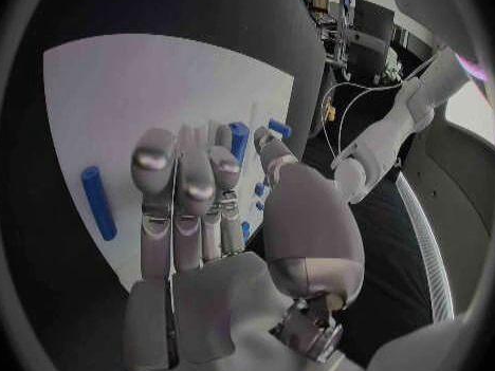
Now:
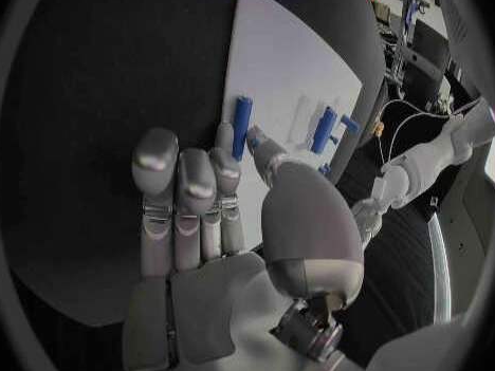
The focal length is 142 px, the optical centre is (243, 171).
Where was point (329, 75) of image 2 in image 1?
[227, 83]
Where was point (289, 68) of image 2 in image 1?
[141, 107]
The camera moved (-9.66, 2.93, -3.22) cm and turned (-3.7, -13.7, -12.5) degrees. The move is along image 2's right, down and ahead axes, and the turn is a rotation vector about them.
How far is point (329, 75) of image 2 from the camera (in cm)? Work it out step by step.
In image 1: (227, 83)
Lens distortion: too large to triangulate
Depth by eye ≈ 17.7 cm
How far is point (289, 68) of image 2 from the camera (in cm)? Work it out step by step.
In image 1: (141, 107)
Lens distortion: too large to triangulate
Depth by eye ≈ 13.6 cm
